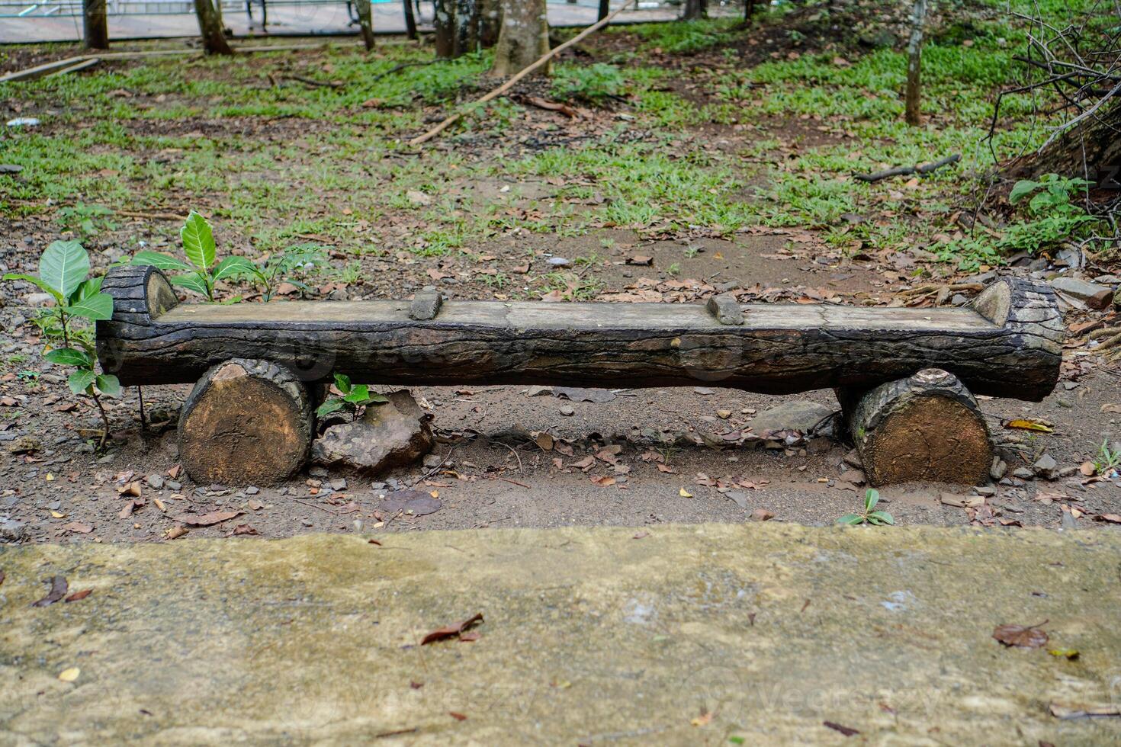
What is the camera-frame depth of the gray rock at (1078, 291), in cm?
555.9
